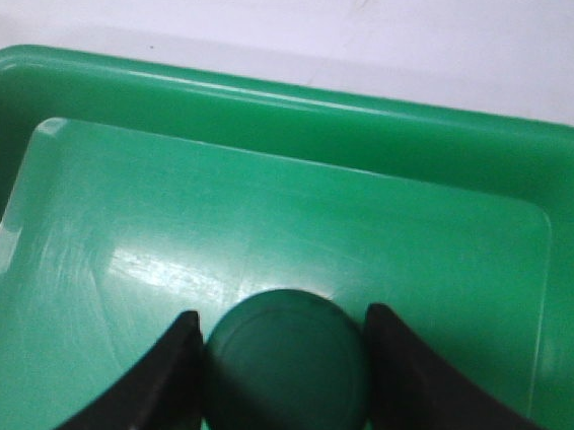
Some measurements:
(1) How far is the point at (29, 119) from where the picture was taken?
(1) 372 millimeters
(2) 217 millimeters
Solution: 2
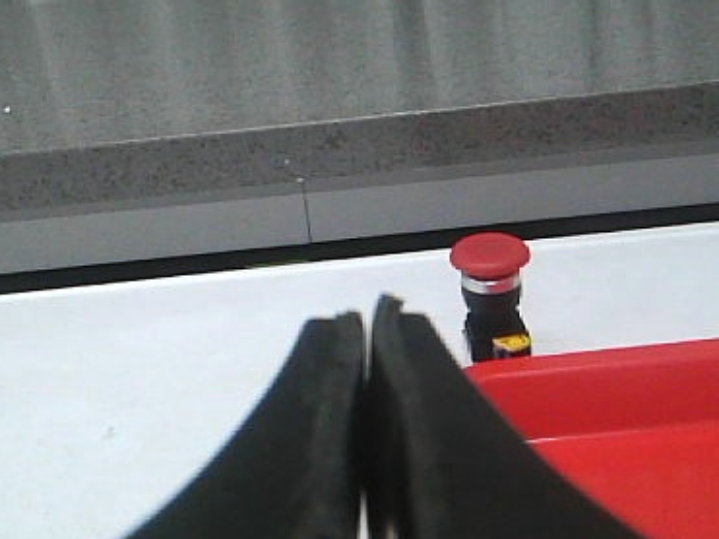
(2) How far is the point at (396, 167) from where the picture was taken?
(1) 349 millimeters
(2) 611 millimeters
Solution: 2
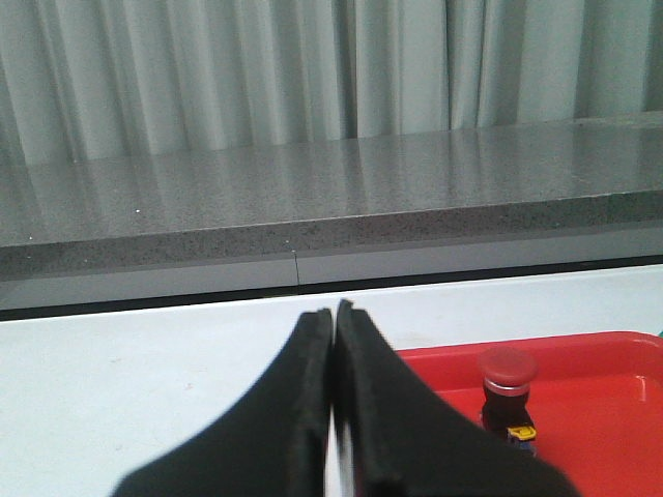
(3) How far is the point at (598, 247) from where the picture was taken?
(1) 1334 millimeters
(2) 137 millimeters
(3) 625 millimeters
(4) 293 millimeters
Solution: 3
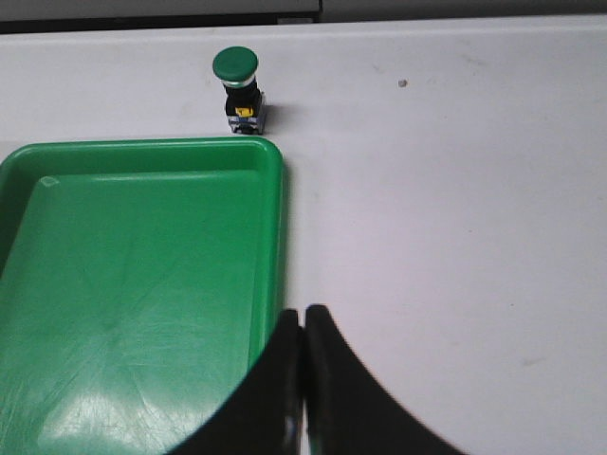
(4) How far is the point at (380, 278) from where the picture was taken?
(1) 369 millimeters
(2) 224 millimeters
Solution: 1
